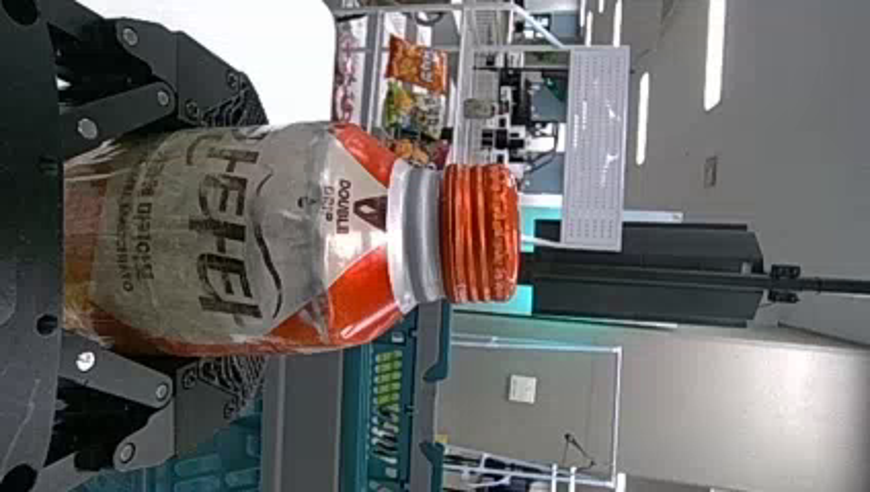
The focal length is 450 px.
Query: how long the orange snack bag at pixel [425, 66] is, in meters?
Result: 0.206 m
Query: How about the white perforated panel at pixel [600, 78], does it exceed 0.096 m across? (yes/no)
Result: yes
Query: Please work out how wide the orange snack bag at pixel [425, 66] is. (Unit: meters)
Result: 0.141 m
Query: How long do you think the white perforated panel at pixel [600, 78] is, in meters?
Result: 0.663 m
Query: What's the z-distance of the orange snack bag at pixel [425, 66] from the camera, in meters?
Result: 1.566 m
